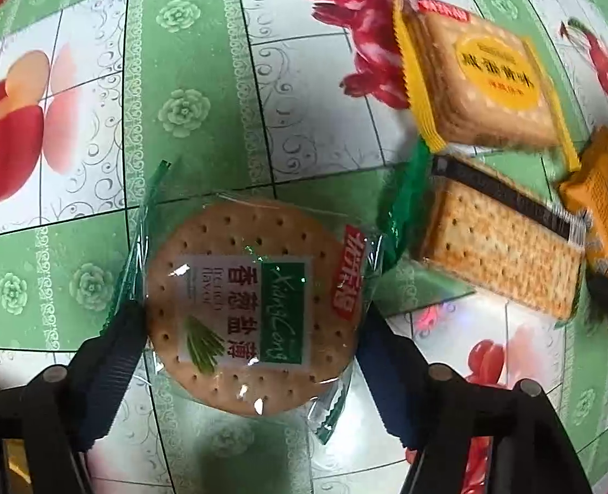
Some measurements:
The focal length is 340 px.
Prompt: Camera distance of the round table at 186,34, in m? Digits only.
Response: 0.13

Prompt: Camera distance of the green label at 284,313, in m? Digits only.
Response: 0.10

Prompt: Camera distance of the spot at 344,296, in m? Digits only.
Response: 0.10

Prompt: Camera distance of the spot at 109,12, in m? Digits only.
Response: 0.12

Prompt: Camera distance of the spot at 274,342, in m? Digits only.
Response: 0.10

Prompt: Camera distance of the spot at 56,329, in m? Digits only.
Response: 0.11

